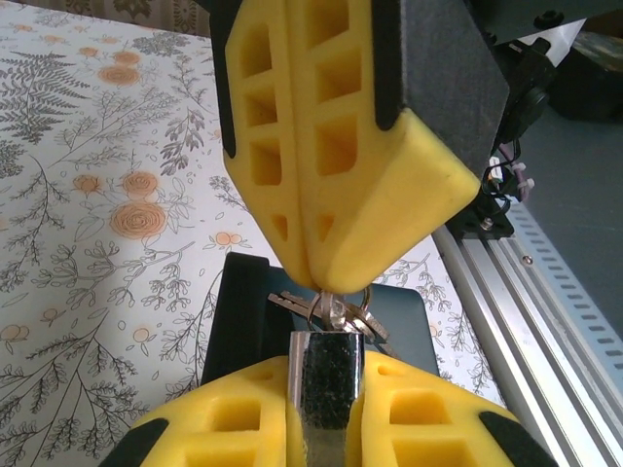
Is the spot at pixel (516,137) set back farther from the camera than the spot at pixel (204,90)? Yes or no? No.
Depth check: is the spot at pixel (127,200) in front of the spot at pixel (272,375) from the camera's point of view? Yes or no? No.
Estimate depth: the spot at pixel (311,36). 0.071 m.
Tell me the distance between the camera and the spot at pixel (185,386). 0.218 m.
